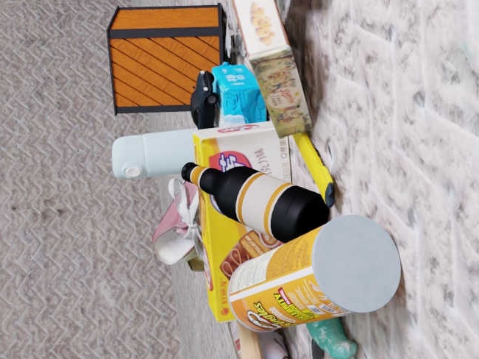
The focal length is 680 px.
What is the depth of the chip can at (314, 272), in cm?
61.0
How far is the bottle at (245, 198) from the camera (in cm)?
72.5
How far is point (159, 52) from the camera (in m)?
1.022
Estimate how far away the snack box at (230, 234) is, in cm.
83.4
